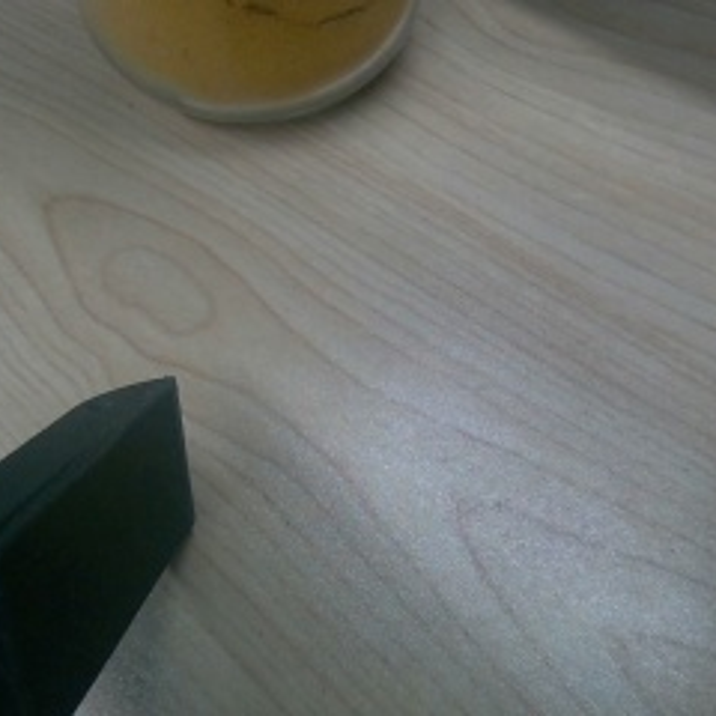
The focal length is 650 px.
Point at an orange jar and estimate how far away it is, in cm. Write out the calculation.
Position in the image: (252, 52)
Opposite edges: (111, 62), (392, 62)
Apparent size = 392 - 111 = 281 px
Actual size: about 5.0 cm
Distance = focal length * actual size / apparent size = 650 * 5.0 / 281 = 11.6 cm
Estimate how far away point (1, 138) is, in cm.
12.6
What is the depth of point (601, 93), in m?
0.130
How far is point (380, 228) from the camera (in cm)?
11.6
